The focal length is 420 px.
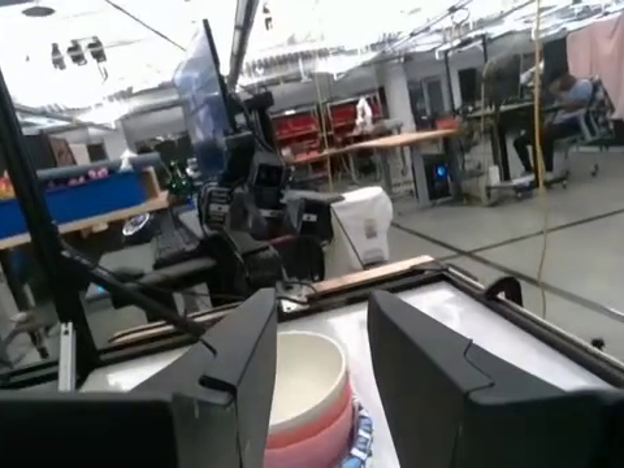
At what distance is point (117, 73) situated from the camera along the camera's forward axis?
408.7 centimetres

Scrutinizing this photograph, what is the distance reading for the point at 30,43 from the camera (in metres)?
3.744

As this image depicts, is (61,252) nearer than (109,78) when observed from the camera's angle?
Yes

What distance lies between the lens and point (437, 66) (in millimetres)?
5296

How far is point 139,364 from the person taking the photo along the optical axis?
80.6 cm

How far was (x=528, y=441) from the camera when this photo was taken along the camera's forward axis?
0.161 feet

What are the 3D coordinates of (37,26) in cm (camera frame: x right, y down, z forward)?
(-257.5, -194.4, 373.7)

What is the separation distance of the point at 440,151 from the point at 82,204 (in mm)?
4148

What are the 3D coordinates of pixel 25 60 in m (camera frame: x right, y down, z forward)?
(-2.710, -1.643, 3.764)

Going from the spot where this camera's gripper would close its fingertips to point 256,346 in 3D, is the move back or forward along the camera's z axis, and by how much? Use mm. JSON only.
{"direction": "back", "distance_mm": 33}

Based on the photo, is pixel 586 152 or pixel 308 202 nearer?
pixel 308 202

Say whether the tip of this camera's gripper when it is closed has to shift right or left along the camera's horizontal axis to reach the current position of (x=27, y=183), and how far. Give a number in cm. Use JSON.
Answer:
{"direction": "left", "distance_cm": 48.0}

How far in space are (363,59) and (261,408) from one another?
5559mm

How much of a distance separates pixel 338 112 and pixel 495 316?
472.8 centimetres

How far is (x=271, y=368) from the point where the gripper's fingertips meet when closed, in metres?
0.020

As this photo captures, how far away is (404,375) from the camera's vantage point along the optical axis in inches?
3.25

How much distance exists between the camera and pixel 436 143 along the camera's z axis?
5.160 meters

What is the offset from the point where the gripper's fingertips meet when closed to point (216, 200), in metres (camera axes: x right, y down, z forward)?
(-0.146, -0.069, 0.515)

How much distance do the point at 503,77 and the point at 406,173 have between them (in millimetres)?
1514

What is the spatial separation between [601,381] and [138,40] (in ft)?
15.219

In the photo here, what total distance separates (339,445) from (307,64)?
510.1 centimetres

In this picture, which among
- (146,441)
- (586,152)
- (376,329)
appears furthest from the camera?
(586,152)

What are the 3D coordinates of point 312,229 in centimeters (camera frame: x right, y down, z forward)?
(0.0, -0.7, 67.7)

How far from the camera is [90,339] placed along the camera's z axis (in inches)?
30.73

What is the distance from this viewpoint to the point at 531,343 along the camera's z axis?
636 millimetres

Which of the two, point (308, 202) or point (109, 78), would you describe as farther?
point (109, 78)

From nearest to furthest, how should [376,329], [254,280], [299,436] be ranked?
[376,329]
[299,436]
[254,280]
